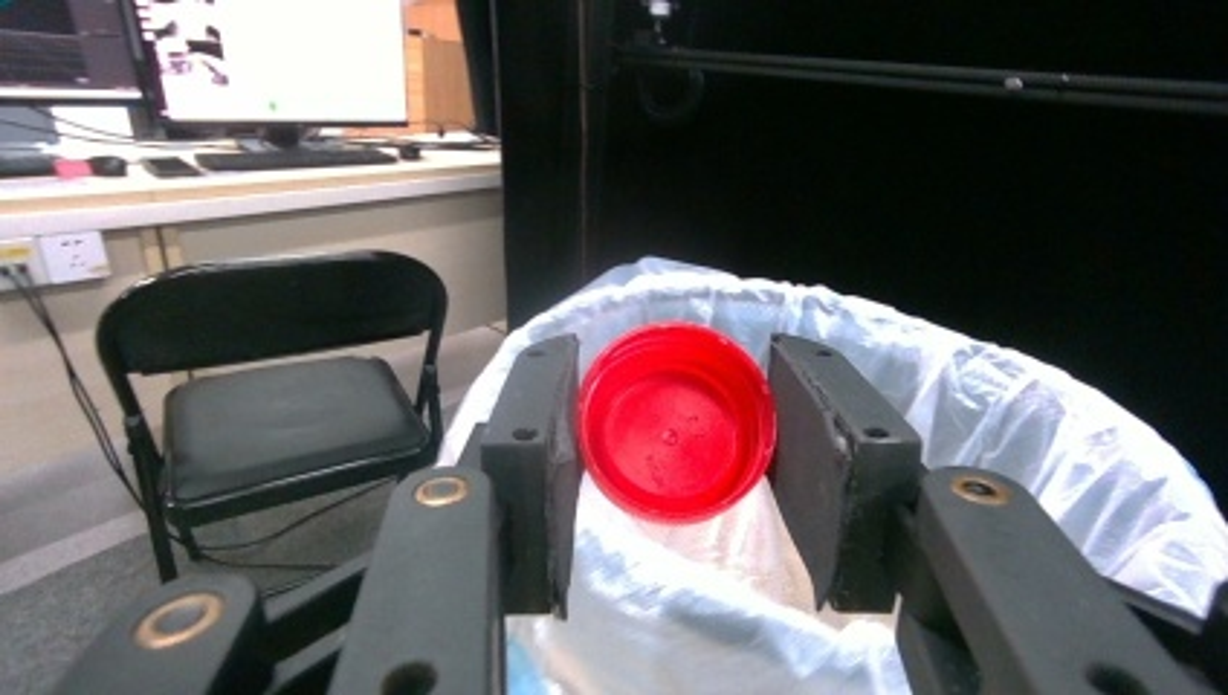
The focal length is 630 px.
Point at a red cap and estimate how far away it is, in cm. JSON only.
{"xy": [673, 421], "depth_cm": 10.2}
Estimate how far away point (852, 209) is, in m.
1.277
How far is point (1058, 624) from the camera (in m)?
0.052
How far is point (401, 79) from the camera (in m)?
1.772
